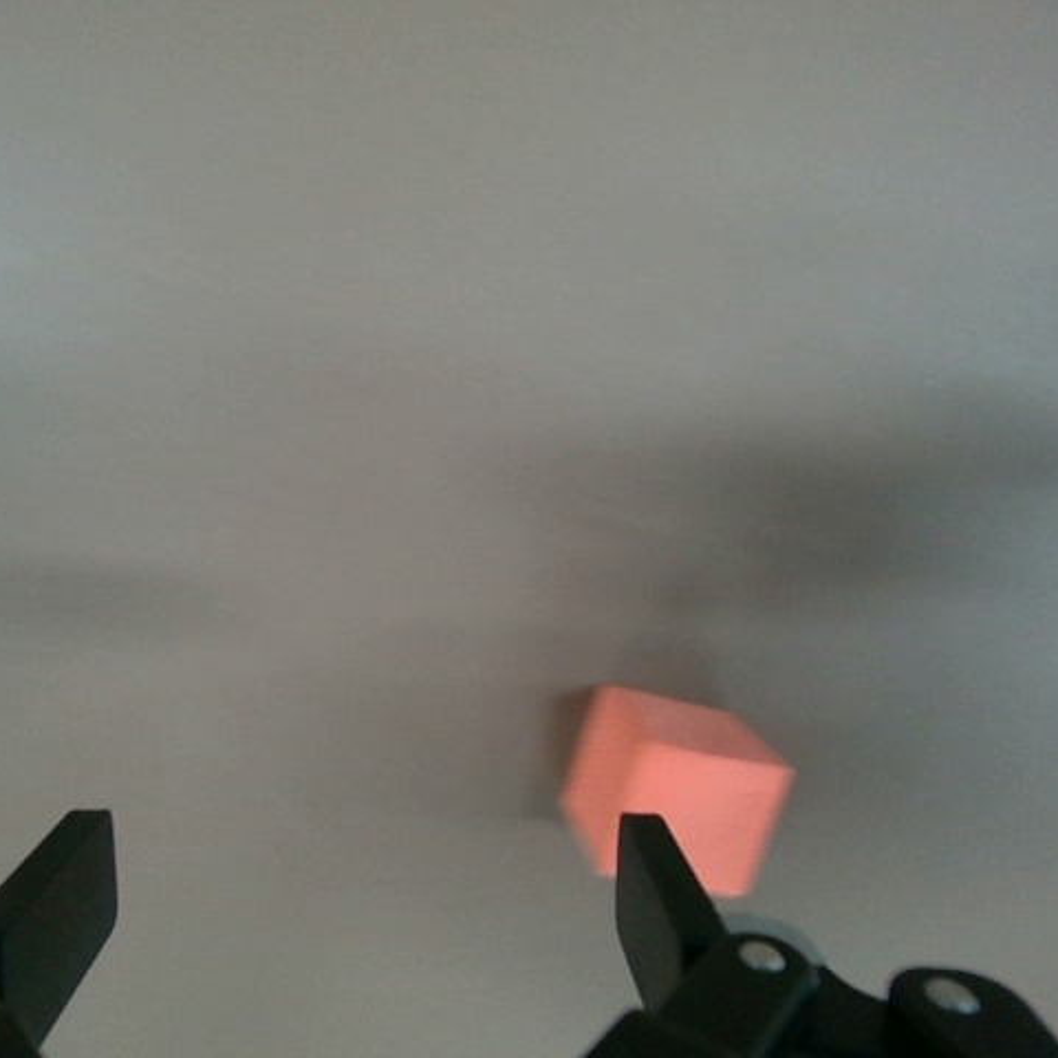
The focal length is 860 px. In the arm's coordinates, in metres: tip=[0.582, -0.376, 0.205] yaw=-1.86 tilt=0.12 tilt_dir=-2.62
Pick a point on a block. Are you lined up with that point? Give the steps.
Block: at (675, 785)
Going straight down, the gripper lands at: (353, 602)
Error right in the picture ≈ 0.120 m
Error up in the picture ≈ -0.061 m
Picture right, in the arm's axes = (cos(yaw), sin(yaw)) = (cos(-1.86), sin(-1.86)) = (-0.285, -0.958)
Picture up, in the arm's axes = (-sin(yaw), cos(yaw)) = (0.958, -0.285)
Move = error right × picture right + error up × picture up = 0.120 × (-0.285, -0.958) + (-0.061) × (0.958, -0.285) = (-0.093, -0.098) m
Goal = tip + move = (0.582, -0.376) + (-0.093, -0.098) = (0.489, -0.474) m
Length of the move = √((-0.093)² + (-0.098)²) = 0.135 m
Lined up (within 0.02 m)? 0.135 ≥ 0.02, so no
